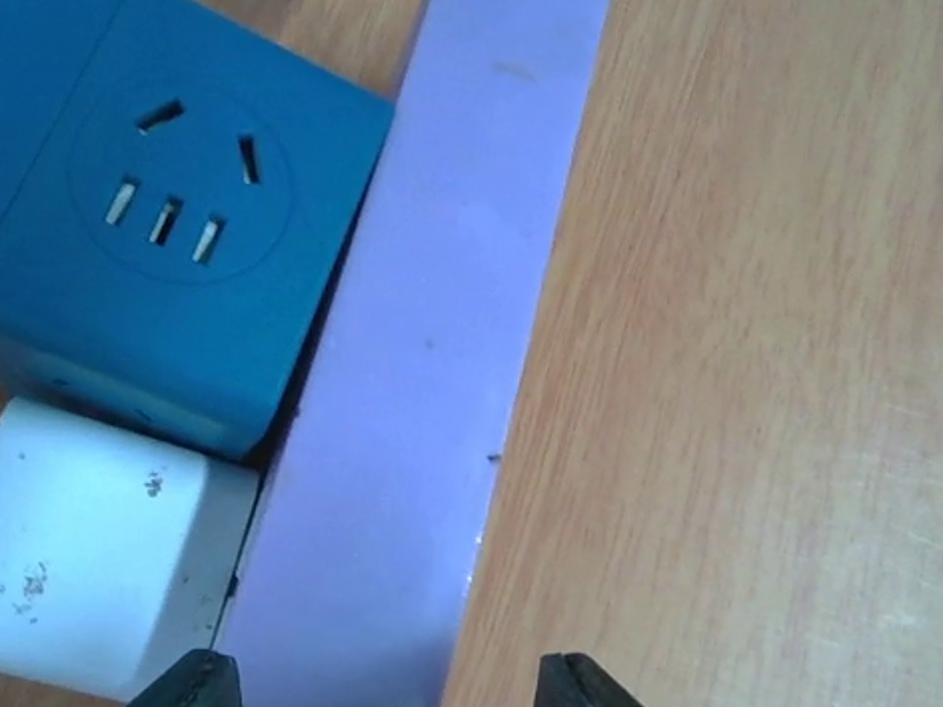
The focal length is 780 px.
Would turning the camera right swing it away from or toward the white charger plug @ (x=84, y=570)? away from
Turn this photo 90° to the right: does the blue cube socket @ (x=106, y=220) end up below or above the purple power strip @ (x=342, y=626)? above
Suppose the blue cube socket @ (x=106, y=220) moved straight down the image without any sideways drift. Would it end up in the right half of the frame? no
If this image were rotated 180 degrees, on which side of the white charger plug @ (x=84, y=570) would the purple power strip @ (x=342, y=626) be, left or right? left
